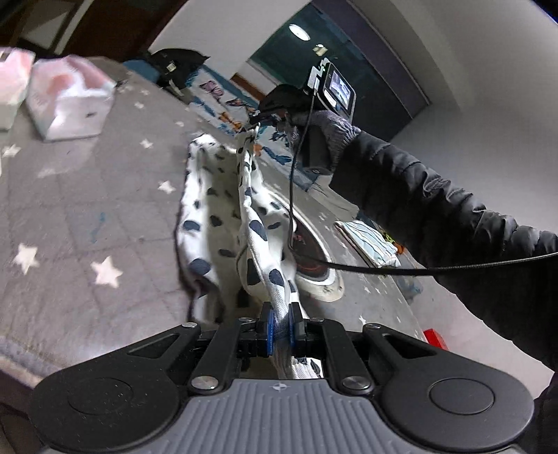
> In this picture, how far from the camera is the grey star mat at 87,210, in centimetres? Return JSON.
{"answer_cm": 17.6}
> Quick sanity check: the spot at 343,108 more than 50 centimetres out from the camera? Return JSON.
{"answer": false}
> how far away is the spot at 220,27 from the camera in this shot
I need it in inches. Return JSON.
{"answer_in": 58.0}
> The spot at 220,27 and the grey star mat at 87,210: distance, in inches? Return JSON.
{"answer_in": 85.1}
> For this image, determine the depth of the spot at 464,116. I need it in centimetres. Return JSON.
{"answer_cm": 221.2}
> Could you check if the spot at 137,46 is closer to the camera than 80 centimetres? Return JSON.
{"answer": false}
